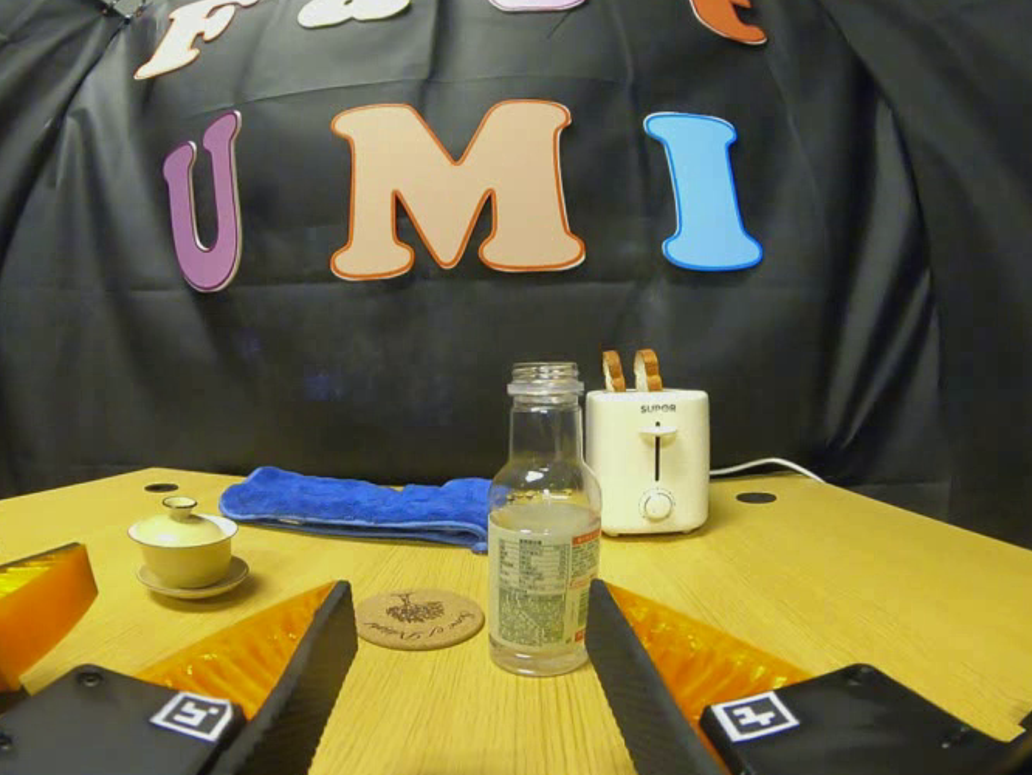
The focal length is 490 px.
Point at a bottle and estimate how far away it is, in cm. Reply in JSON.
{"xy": [543, 498], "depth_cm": 25.9}
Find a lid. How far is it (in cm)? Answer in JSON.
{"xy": [177, 529], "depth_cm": 34.9}
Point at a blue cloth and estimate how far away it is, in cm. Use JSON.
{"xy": [323, 506], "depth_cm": 54.7}
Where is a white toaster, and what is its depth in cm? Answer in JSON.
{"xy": [645, 423], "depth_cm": 51.8}
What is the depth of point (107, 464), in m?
0.740
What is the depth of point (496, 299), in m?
0.770
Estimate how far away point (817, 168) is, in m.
0.706
